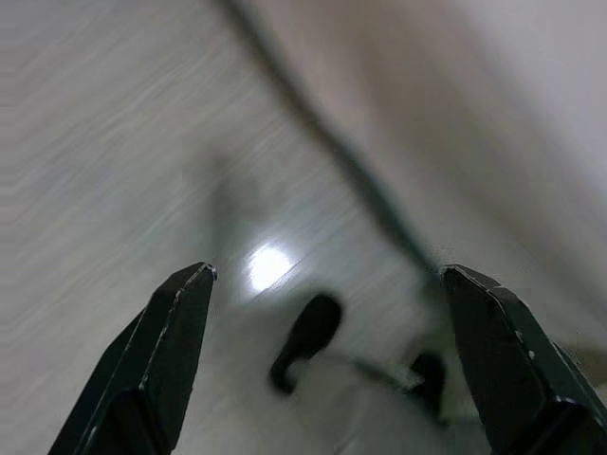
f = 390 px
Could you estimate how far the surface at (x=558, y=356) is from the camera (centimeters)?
roughly 7.2 centimeters

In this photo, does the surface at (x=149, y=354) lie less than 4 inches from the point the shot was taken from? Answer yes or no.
yes

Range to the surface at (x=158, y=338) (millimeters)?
roughly 75 millimeters

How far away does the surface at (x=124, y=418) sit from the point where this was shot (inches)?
roughly 2.7 inches

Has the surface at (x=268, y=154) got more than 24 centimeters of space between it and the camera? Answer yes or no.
yes

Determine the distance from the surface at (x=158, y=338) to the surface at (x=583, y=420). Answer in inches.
roughly 3.0 inches

